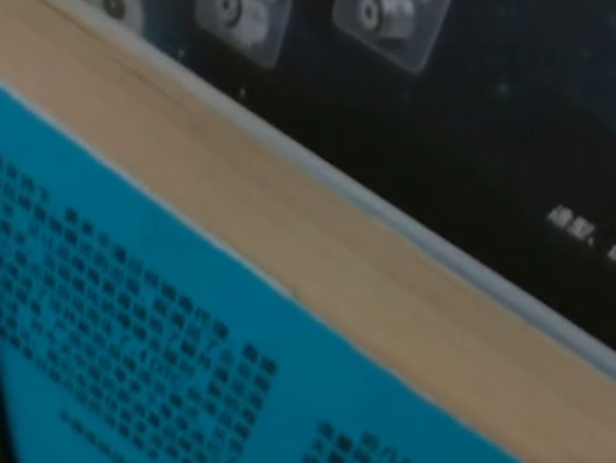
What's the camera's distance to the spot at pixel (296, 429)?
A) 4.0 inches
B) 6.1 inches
B) 6.1 inches

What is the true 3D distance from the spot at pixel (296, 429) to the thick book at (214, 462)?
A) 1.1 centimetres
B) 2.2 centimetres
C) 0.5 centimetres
B) 2.2 centimetres

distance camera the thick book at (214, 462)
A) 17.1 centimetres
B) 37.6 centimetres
A) 17.1 centimetres

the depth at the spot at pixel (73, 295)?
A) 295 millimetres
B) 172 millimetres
B) 172 millimetres

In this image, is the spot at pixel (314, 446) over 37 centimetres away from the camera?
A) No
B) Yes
A) No

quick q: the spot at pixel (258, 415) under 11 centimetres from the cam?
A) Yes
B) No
B) No

